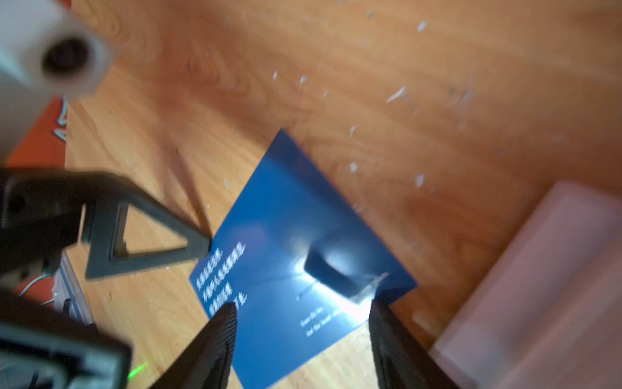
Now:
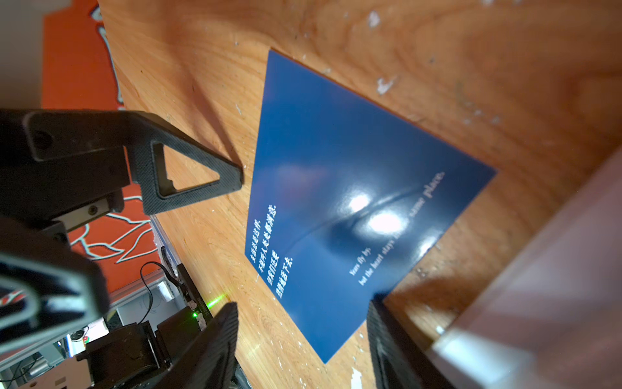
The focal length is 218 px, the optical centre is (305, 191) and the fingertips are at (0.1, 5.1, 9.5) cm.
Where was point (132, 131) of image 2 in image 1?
[100, 191]
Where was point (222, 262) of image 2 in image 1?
[164, 327]
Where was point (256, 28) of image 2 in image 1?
[259, 134]
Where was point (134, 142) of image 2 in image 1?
[98, 201]
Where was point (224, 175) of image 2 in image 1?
[193, 242]
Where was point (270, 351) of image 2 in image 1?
out of view
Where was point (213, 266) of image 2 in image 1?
[148, 330]
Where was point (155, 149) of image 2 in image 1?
[121, 212]
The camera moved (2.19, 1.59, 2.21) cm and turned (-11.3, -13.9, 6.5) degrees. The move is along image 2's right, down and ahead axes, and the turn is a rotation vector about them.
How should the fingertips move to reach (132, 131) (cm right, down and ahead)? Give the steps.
Match in image 1: (100, 191)
Lens distortion: small
With the camera's turn undone = (100, 191) rotated by (11.3, 13.9, -6.5) degrees = (180, 168)
Disparity in x = 180 - 132 = 48 px
Pixels from centre = 180 - 305 = -125 px
Depth = (focal length · move right - pixels from centre · move ahead) / disparity = (218 · 2.19 - (-125) · 2.21) / 48 = (477.42 - (-276.25)) / 48 = 753.67 / 48 = 15.7 cm
Right of the camera ≈ -12.4 cm
Down from the camera ≈ -4.0 cm
From the fingertips = (right, down, depth) - fingertips = (-12.4, -4.0, 15.7) - (0.1, 5.1, 9.5) = (-12.5, -9.1, 6.2) cm
Would the fingertips close on that exact spot? no
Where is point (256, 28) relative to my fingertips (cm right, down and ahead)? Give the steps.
Match in image 1: (259, 134)
Lens distortion: small, but non-square pixels can throw off triangulation
Depth ≈ 10.2 cm
Right of the camera ≈ -2.3 cm
Down from the camera ≈ -7.1 cm
From the fingertips = (right, down, depth) - fingertips = (-2.3, -7.1, 10.2) - (0.1, 5.1, 9.5) = (-2.4, -12.2, 0.7) cm
Would the fingertips close on that exact spot? no
